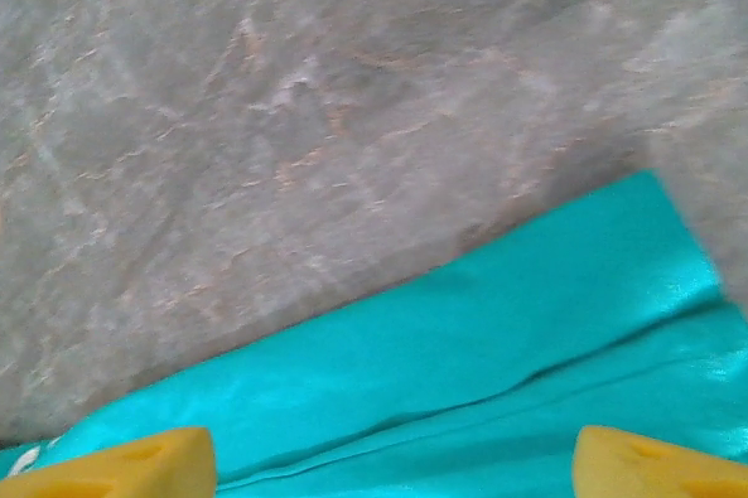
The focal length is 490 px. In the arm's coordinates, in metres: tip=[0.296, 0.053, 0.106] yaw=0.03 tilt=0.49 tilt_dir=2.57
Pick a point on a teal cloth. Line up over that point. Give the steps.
Teal cloth: pixel (394, 433)
Going straight down, the gripper lands at: (486, 332)
Offset right in the picture ~ -0.031 m
Offset up in the picture ~ -0.042 m
Picture right, in the arm's axes = (cos(yaw), sin(yaw)) = (cos(0.03), sin(0.03)) = (1.000, 0.030)
Picture up, in the arm's axes = (-sin(yaw), cos(yaw)) = (-0.030, 1.000)
Move = offset right * picture right + offset up * picture up = -0.031 * (1.000, 0.030) + (-0.042) * (-0.030, 1.000) = (-0.030, -0.043) m
Target = tip + move = (0.296, 0.053) + (-0.030, -0.043) = (0.266, 0.010) m
Length of the move = sqrt((-0.030)**2 + (-0.043)**2) = 0.052 m
Lined up before moving (within 0.02 m)? 0.052 >= 0.02, so no
